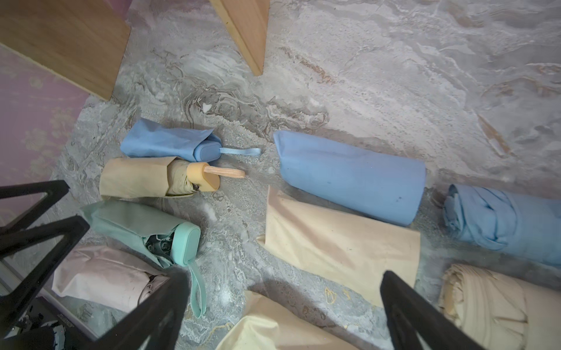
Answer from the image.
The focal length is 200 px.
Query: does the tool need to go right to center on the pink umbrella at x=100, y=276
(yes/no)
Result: no
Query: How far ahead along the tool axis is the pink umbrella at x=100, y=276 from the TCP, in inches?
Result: That'd be 5 inches.
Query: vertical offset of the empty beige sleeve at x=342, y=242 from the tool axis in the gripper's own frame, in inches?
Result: Shift 3 inches down.
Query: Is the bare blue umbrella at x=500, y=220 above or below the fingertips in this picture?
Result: The bare blue umbrella at x=500, y=220 appears above the fingertips in the picture.
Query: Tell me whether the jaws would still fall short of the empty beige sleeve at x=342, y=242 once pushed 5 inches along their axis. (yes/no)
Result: no
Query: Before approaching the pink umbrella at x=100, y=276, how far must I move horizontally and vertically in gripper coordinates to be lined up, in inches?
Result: It's 10 inches left and 6 inches down.
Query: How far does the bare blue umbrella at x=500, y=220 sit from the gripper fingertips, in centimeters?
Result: About 20 centimeters straight-line.
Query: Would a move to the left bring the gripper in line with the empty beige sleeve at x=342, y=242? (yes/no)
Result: no
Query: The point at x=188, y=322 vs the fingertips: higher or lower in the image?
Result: The point at x=188, y=322 is lower in the image.
